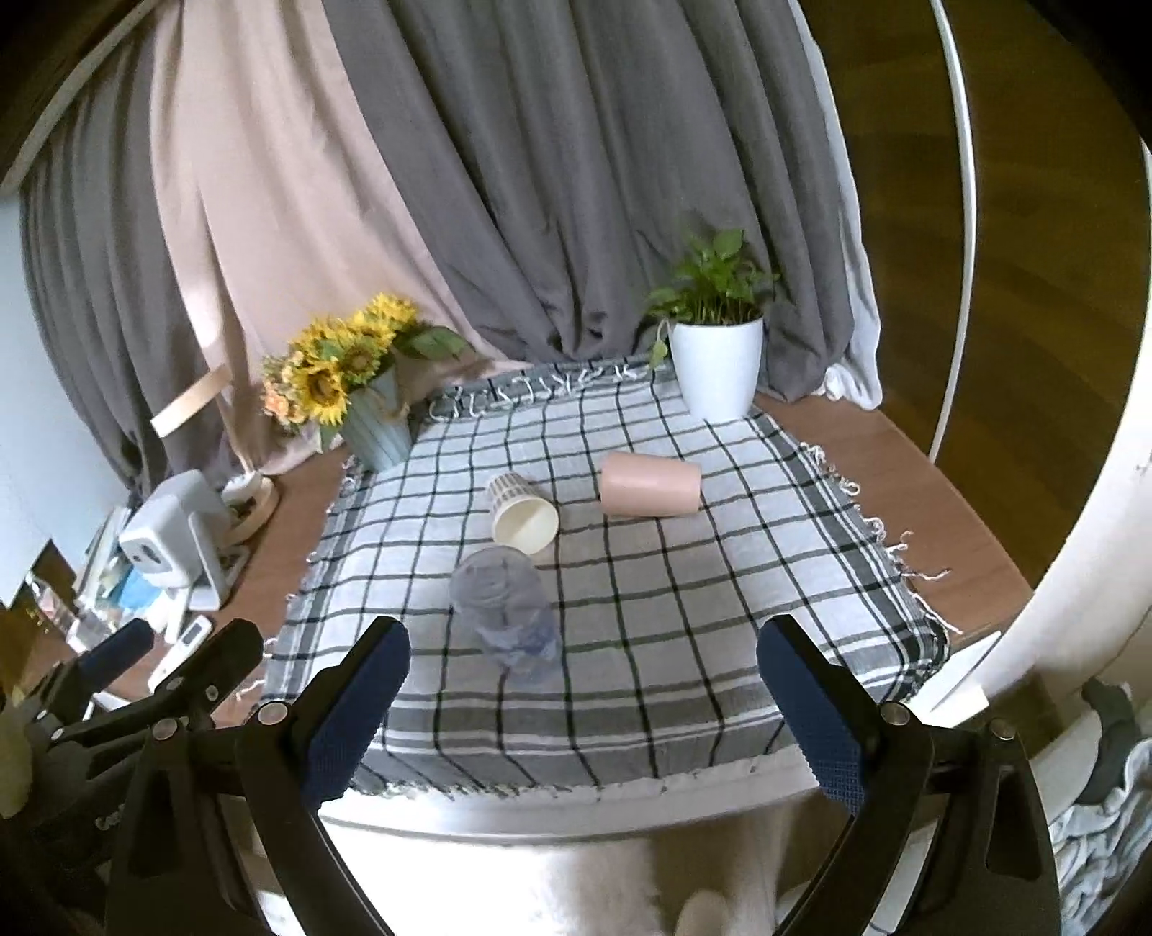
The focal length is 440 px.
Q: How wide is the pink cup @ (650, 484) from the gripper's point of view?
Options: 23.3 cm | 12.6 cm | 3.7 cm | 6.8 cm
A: 6.8 cm
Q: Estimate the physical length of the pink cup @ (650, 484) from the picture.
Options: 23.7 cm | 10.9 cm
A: 10.9 cm
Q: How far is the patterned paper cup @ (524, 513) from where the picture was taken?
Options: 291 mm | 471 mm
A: 471 mm
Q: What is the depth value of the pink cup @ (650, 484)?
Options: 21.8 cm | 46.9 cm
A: 46.9 cm
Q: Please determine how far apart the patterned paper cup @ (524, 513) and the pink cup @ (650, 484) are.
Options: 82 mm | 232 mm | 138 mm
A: 138 mm
